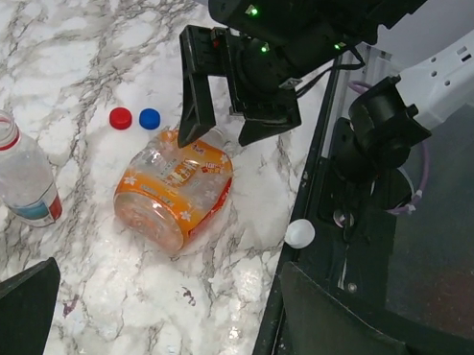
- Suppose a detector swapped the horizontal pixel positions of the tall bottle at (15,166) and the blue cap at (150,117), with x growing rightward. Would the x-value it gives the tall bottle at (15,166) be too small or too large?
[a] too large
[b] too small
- a
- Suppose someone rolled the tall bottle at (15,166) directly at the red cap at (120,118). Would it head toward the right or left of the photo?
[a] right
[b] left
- a
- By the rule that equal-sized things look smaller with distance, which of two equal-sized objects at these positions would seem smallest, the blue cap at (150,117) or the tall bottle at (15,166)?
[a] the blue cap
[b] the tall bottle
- a
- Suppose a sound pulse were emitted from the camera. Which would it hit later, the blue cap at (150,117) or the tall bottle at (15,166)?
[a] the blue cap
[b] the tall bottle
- a
